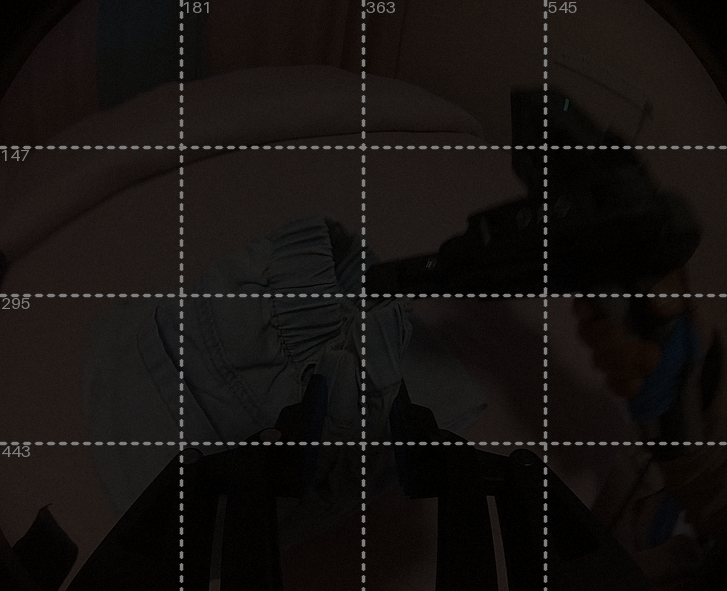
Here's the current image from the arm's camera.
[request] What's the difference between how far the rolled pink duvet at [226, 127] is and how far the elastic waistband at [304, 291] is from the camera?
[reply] Depth-wise, the rolled pink duvet at [226, 127] exceeds the elastic waistband at [304, 291] by 213 mm.
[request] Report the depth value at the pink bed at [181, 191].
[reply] The pink bed at [181, 191] lies at roughly 289 mm from the camera.
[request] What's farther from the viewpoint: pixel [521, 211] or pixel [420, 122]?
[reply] Of the pair pixel [521, 211] and pixel [420, 122], the one farther out is pixel [420, 122].
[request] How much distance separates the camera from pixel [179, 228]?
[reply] Pixel [179, 228] sits 243 mm from the camera.
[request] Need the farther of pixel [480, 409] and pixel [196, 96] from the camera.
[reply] Seen from the camera, of pixel [480, 409] and pixel [196, 96] the further one is pixel [196, 96].
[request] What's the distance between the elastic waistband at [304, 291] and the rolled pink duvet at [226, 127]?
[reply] Measured in 3D, the distance from the elastic waistband at [304, 291] to the rolled pink duvet at [226, 127] is 399 mm.
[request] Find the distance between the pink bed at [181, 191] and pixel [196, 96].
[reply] The real-world distance between the pink bed at [181, 191] and pixel [196, 96] is approximately 445 mm.
